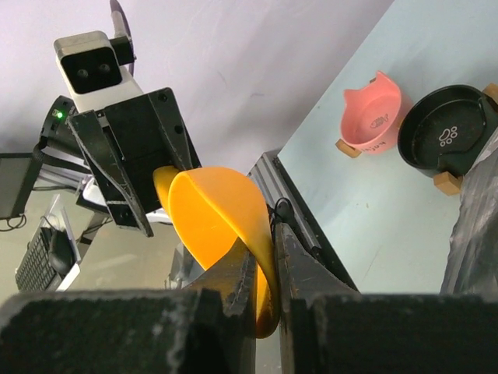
**Question:** Should the end effector go left or right so it's aligned with the black round dish at (x=452, y=121)?
**Answer:** right

**Question:** Along the approach direction, how far is the black round dish at (x=452, y=121) past the fingertips?
**Answer:** 29.5cm

